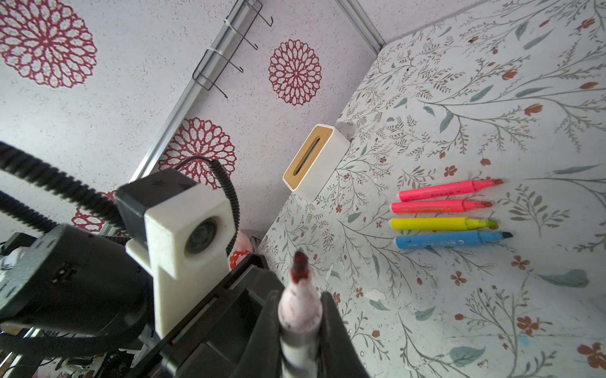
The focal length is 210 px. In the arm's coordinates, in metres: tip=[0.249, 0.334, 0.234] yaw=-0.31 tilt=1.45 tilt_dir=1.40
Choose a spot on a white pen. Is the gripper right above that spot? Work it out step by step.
White pen: pixel (300, 306)
Spot straight below the gripper: below the picture
Gap right in the picture: about 0.024 m
Gap up in the picture: about -0.015 m (as if seen from straight overhead; perspective puts the point's pixel above the landing spot)
Picture right, in the arm's axes = (cos(yaw), sin(yaw)) = (cos(-0.31), sin(-0.31)) = (0.952, -0.305)
Picture up, in the arm's axes = (-sin(yaw), cos(yaw)) = (0.305, 0.952)
Move = gap right * picture right + gap up * picture up = 0.024 * (0.952, -0.305) + (-0.015) * (0.305, 0.952) = (0.018, -0.022) m
Goal = tip + move = (0.249, 0.334) + (0.018, -0.022) = (0.267, 0.312) m
Distance to move = sqrt(0.018^2 + (-0.022)^2) = 0.028 m
Lined up (within 0.02 m)? 0.028 >= 0.02, so no
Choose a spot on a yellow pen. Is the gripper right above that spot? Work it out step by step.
Yellow pen: pixel (459, 223)
Spot straight below the gripper: below the picture
Gap right in the picture: about 0.056 m
Gap up in the picture: about 0.123 m
Picture right, in the arm's axes = (cos(yaw), sin(yaw)) = (cos(-0.31), sin(-0.31)) = (0.952, -0.305)
Picture up, in the arm's axes = (-sin(yaw), cos(yaw)) = (0.305, 0.952)
Move = gap right * picture right + gap up * picture up = 0.056 * (0.952, -0.305) + 0.123 * (0.305, 0.952) = (0.091, 0.100) m
Goal = tip + move = (0.249, 0.334) + (0.091, 0.100) = (0.340, 0.434) m
Distance to move = sqrt(0.091^2 + 0.100^2) = 0.135 m
Lined up (within 0.02 m)? 0.135 >= 0.02, so no
